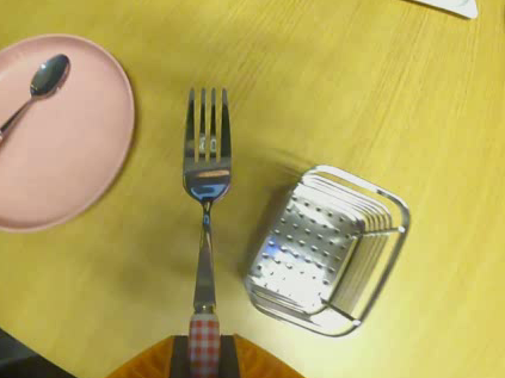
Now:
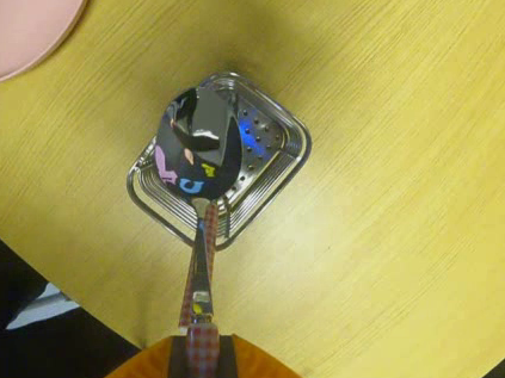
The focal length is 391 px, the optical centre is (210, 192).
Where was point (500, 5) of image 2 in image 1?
[486, 41]
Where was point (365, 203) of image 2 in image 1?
[446, 259]
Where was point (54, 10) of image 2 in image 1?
[100, 136]
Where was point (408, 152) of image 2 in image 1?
[465, 202]
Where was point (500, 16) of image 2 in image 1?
[490, 51]
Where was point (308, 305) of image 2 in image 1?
[423, 369]
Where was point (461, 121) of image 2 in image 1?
[496, 160]
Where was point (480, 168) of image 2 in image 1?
out of view
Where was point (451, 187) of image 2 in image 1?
out of view
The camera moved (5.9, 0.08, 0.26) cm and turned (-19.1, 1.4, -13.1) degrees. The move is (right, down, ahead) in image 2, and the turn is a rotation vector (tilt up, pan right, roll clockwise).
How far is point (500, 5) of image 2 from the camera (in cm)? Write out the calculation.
Match in image 1: (486, 41)
Lens distortion: too large to triangulate
Estimated depth ~ 26.1 cm
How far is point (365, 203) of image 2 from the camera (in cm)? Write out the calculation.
Match in image 1: (446, 259)
Lens distortion: too large to triangulate
Estimated depth ~ 30.3 cm
